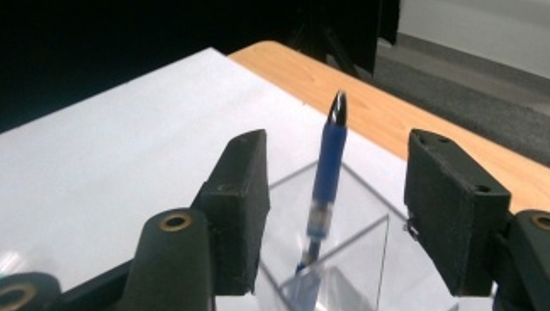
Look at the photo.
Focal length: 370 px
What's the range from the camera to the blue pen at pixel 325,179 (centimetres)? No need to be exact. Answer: 18
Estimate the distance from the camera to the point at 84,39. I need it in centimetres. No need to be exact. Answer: 81
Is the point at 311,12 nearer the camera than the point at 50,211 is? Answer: No.
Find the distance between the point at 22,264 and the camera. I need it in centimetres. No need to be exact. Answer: 27
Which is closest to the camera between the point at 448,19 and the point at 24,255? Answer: point at 24,255
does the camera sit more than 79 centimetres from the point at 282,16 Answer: Yes.
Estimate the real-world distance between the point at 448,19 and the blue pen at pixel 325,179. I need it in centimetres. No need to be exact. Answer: 163
